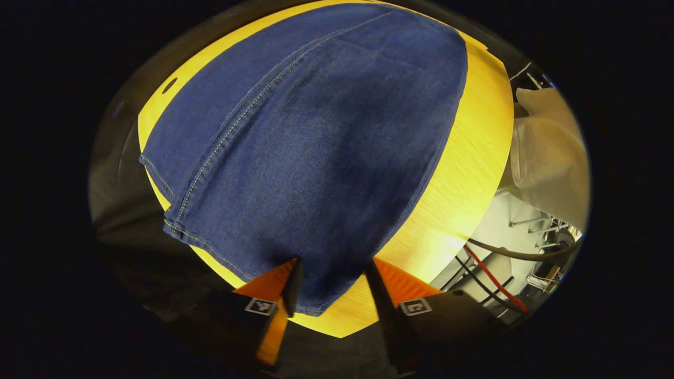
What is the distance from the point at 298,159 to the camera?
0.13m

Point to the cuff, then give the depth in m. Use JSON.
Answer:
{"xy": [312, 300], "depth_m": 0.125}

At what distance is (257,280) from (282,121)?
0.452 ft

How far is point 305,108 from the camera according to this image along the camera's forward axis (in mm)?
127

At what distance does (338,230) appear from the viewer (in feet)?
0.41

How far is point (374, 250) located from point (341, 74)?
0.596 ft

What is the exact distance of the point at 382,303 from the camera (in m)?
0.08

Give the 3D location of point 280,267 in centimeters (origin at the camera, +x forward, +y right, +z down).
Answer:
(10.8, -4.2, 6.5)

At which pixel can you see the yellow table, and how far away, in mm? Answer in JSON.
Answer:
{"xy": [464, 174], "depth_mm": 122}

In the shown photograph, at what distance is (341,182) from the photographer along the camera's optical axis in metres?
0.13

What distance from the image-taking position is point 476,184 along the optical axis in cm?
12.2

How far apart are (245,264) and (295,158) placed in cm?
11.8

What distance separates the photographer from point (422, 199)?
12.2 cm

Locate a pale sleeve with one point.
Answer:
(549,158)

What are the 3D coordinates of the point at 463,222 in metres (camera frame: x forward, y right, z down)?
(0.122, 0.116, 0.033)

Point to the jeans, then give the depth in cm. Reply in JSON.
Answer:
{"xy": [317, 147], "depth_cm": 12.7}

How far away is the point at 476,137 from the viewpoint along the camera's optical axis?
12.1 cm

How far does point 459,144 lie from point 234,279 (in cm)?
26.7
